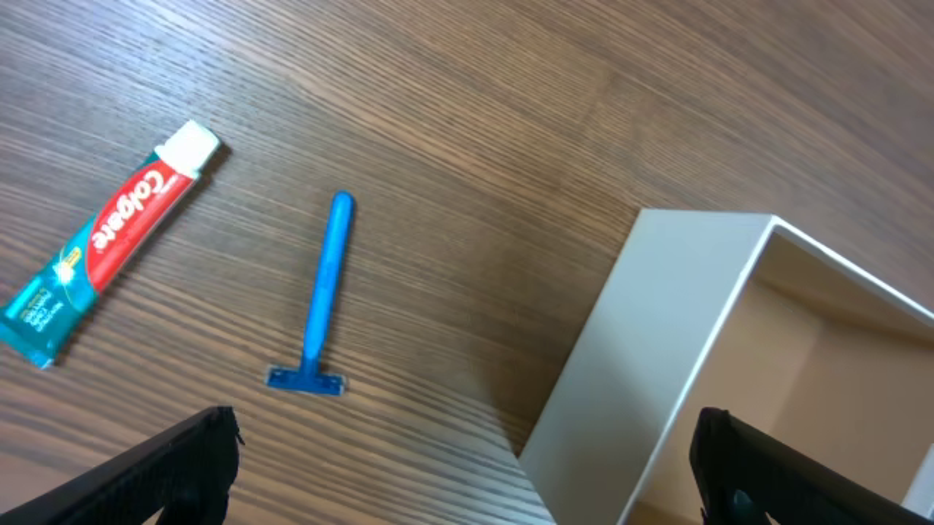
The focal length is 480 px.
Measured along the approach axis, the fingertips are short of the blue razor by 13.4 centimetres.
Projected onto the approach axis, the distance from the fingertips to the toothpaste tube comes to 12.3 centimetres.
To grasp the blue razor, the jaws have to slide left.
